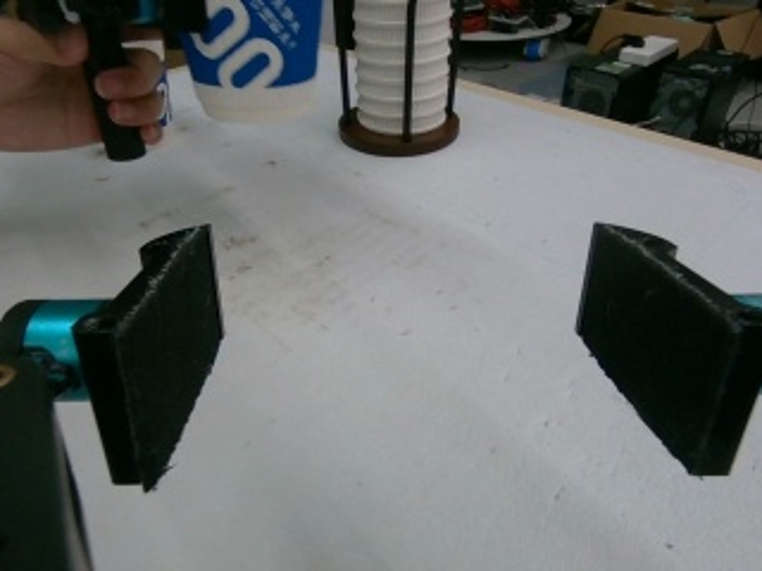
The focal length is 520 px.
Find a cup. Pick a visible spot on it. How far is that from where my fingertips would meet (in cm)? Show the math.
Where the fingertips would meet: at (400, 314), depth ≈ 11.2 cm
Cup: at (253, 53), depth ≈ 22.1 cm
Forward = object depth - fingertip depth = 22.1 - 11.2 = 10.9 cm
Right of the fingertips ≈ -5.4 cm
Down from the fingertips ≈ -10.6 cm
Straight-line distance = sqrt(forward^2 + right^2 + down^2) = sqrt(10.9^2 + (-5.4)^2 + (-10.6)^2) = 16.1 cm
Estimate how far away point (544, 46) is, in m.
2.849
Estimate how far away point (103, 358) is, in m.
0.070
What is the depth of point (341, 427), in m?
0.223
